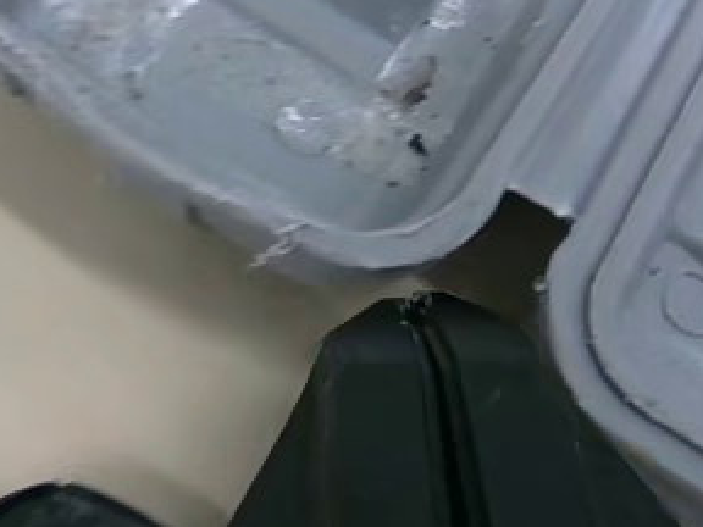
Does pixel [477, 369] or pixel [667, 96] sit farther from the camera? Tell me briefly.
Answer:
Between pixel [477, 369] and pixel [667, 96], the object deeper in the scene is pixel [667, 96].
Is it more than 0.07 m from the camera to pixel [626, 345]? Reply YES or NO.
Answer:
YES
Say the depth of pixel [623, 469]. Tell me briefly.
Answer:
The distance between the lens and pixel [623, 469] is 0.068 m.
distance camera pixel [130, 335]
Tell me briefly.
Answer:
Pixel [130, 335] appears at a camera distance of 0.109 m.
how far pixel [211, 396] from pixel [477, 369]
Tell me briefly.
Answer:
From pixel [211, 396] to pixel [477, 369] it is 0.042 m.
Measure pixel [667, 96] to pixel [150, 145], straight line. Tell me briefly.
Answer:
The segment joining pixel [667, 96] and pixel [150, 145] has a length of 0.055 m.
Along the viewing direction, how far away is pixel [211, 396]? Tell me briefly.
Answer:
Relative to the camera, pixel [211, 396] sits at a depth of 0.107 m.
